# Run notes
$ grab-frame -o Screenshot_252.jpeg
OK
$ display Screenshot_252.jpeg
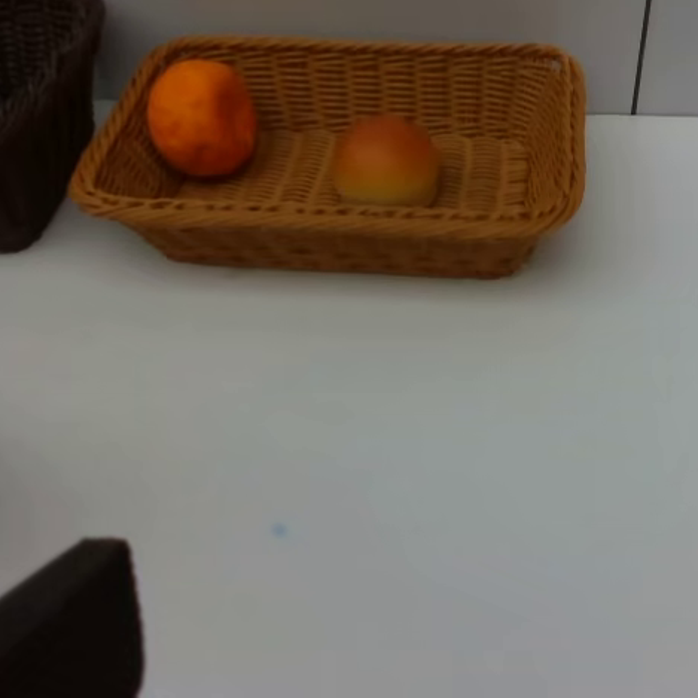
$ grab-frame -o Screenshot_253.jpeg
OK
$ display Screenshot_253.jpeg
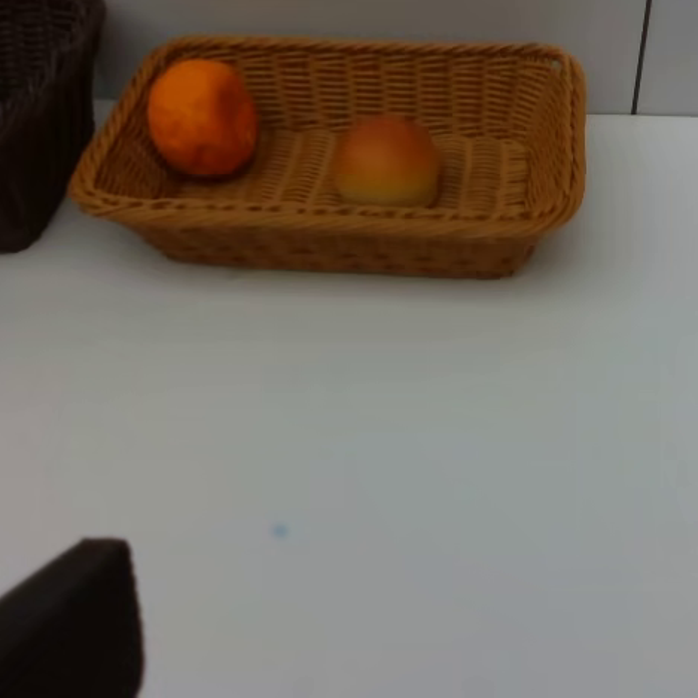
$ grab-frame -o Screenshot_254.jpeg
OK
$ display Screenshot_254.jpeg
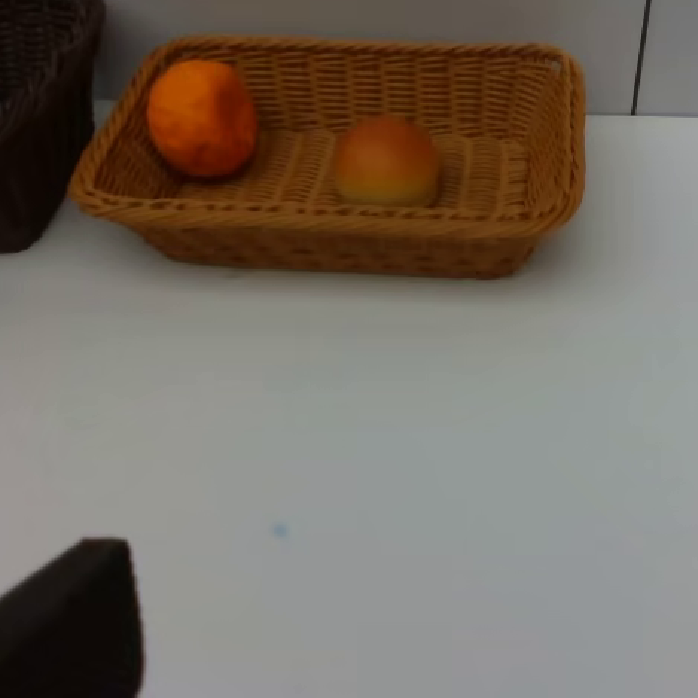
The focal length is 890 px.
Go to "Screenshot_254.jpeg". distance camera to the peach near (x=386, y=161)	0.543 m
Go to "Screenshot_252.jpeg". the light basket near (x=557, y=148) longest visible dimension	0.294 m
